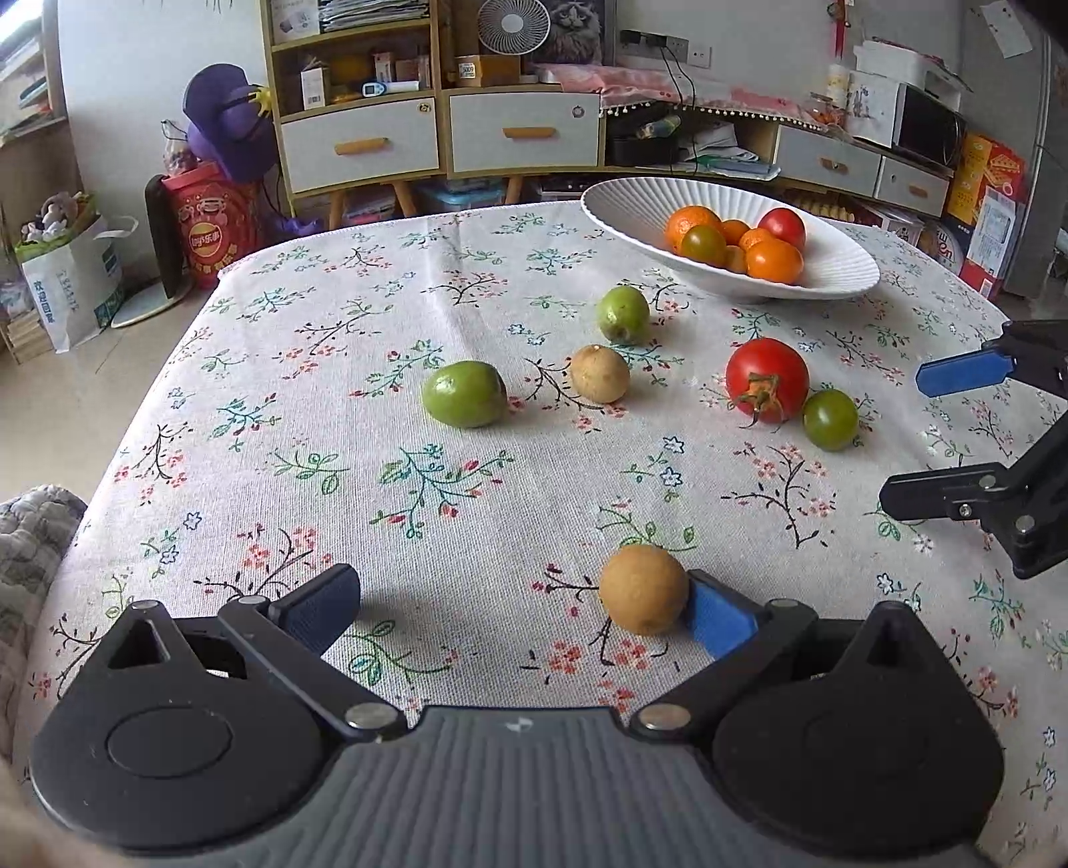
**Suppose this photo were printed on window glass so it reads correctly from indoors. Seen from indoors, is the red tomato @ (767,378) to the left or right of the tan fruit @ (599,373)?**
Right

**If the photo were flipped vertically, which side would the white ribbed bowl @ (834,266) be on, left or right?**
Right

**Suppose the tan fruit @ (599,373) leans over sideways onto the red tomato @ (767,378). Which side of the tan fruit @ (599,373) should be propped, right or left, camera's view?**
Right

